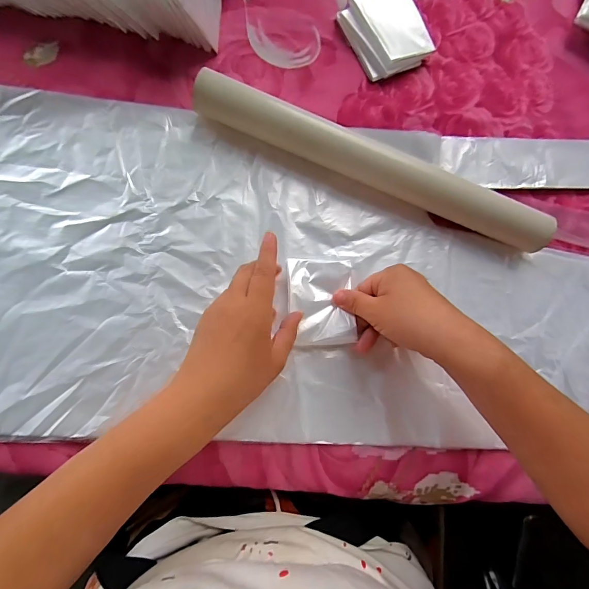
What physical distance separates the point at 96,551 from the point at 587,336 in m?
0.46

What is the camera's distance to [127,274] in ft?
1.03

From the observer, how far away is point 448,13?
379 millimetres

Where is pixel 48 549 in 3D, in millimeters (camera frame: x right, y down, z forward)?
(-158, 163, 219)

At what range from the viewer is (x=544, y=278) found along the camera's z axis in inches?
13.56

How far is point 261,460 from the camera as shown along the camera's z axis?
31.0cm

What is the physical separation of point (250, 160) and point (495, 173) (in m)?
0.25

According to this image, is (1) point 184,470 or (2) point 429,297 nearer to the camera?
(2) point 429,297

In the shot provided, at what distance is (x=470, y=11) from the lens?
38.0 centimetres

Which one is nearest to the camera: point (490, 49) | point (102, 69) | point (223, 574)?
point (223, 574)

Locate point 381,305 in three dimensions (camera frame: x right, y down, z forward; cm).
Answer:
(7.2, 0.9, 28.1)

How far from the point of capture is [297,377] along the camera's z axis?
1.043 ft

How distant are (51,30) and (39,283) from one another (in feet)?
0.82

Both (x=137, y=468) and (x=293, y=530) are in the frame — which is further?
(x=293, y=530)

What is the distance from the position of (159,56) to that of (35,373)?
0.32 meters

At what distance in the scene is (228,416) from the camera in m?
0.25

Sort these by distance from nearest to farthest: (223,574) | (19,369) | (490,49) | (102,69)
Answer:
(223,574) → (19,369) → (102,69) → (490,49)

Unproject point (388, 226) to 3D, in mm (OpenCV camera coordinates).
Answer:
(95, -69, 344)

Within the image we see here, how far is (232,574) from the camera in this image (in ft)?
0.74

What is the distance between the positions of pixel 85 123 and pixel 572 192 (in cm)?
50.0

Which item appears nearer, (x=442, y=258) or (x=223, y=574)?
(x=223, y=574)

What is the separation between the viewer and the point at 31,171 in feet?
1.02

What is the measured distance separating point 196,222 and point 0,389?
221 mm
